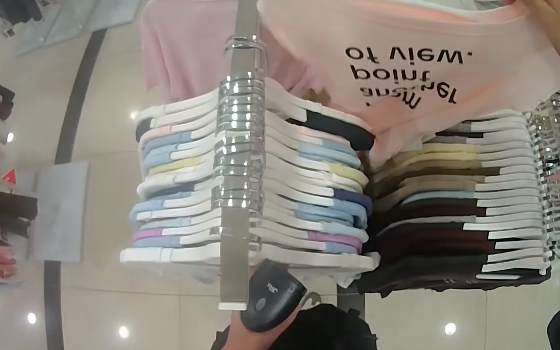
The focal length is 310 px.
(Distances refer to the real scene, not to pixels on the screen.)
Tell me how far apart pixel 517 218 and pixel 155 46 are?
70.2 cm

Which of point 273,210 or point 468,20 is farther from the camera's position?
point 273,210

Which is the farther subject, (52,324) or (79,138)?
(79,138)

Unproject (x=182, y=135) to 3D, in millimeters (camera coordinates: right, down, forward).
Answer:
(-154, -65, 479)

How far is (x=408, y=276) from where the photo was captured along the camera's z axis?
50.1 cm

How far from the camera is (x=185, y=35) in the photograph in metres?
0.508

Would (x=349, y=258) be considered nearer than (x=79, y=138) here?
Yes

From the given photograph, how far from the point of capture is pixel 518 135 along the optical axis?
426mm

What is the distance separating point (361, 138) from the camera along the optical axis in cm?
55.6

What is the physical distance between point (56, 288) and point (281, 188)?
1.739 metres

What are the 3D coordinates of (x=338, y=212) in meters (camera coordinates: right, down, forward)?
(0.092, 0.058, 0.489)

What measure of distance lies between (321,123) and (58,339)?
1780 mm

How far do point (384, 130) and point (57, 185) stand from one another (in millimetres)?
1799

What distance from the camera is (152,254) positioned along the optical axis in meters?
0.435

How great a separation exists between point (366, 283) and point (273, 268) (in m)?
0.314

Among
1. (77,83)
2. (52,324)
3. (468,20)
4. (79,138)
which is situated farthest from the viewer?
(77,83)

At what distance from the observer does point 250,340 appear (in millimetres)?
349

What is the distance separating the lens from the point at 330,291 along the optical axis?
1417 millimetres

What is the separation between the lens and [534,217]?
0.380m

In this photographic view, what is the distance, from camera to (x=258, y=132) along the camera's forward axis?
32.3 centimetres

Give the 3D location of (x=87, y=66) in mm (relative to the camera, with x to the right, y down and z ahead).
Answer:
(-1400, -868, 1899)

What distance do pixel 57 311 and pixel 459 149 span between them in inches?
78.05

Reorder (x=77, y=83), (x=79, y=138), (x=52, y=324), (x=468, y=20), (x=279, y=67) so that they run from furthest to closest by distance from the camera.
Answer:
(x=77, y=83) → (x=79, y=138) → (x=52, y=324) → (x=279, y=67) → (x=468, y=20)
